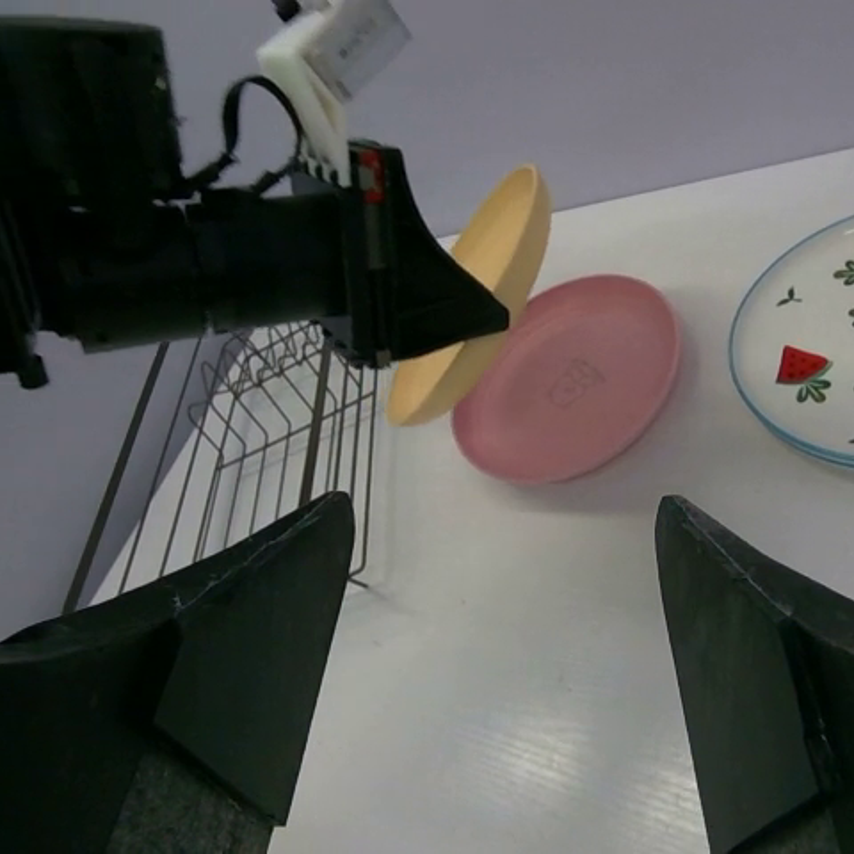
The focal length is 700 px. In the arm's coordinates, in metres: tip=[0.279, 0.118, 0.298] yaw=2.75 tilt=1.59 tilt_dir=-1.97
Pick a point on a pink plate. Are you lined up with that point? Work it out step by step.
Pink plate: at (580, 378)
Spot straight below the gripper: (809, 797)
Gap right in the picture ≈ -0.098 m
Gap up in the picture ≈ 0.312 m
Picture right, in the arm's axes = (cos(yaw), sin(yaw)) = (cos(2.75), sin(2.75)) = (-0.924, 0.382)
Picture up, in the arm's axes = (-sin(yaw), cos(yaw)) = (-0.382, -0.924)
Move = gap right × picture right + gap up × picture up = -0.098 × (-0.924, 0.382) + 0.312 × (-0.382, -0.924) = (-0.029, -0.326) m
New position = tip + move = (0.279, 0.118) + (-0.029, -0.326) = (0.250, -0.208) m
Length of the move = √((-0.029)² + (-0.326)²) = 0.327 m
Lined up (within 0.02 m)? 0.327 ≥ 0.02, so no
